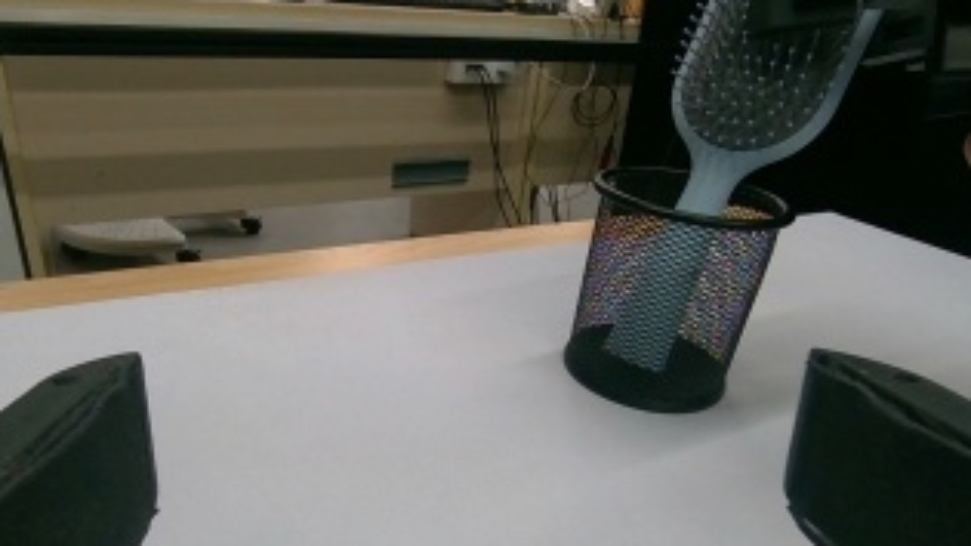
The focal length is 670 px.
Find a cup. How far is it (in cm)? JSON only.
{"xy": [676, 263], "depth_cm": 29.2}
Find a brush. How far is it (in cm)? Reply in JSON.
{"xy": [762, 81], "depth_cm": 29.4}
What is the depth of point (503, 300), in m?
0.43
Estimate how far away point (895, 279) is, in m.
0.50
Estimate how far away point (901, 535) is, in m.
0.07
